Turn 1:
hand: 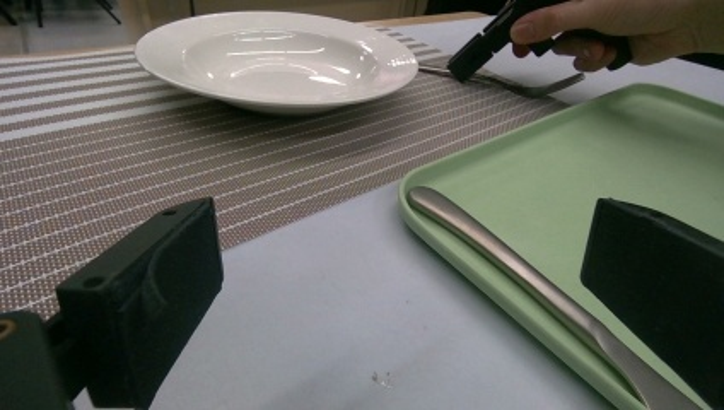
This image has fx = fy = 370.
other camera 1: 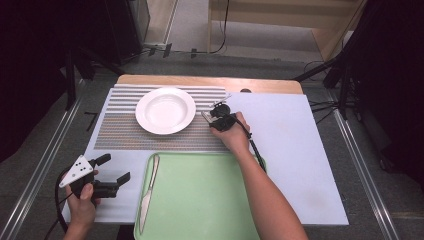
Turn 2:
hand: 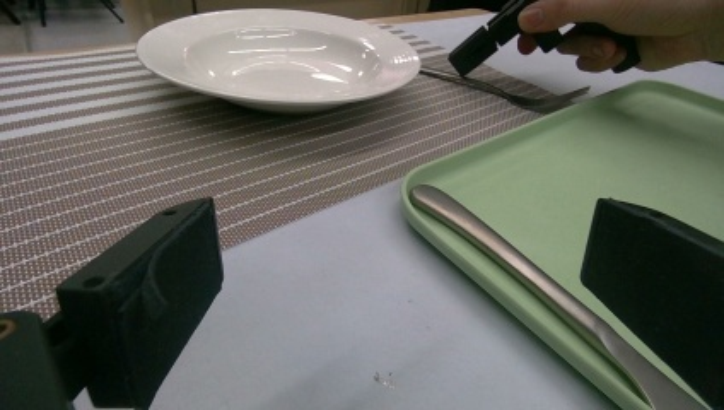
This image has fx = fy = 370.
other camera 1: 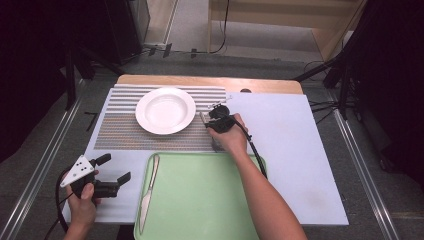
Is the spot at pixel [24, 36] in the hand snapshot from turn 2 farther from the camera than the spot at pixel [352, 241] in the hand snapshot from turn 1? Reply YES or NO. YES
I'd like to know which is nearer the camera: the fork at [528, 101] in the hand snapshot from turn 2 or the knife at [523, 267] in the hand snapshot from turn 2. the knife
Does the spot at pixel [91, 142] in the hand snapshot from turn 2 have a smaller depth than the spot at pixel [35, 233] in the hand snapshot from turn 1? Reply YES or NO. NO
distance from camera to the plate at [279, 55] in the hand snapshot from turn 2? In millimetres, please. 342 mm
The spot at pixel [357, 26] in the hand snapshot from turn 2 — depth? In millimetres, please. 359 mm
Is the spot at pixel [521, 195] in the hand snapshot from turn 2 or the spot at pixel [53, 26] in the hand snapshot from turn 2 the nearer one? the spot at pixel [521, 195] in the hand snapshot from turn 2
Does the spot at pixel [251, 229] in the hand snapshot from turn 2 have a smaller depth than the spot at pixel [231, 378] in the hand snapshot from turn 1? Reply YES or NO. NO
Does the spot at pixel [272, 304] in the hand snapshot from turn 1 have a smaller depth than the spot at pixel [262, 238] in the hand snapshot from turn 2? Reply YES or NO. YES
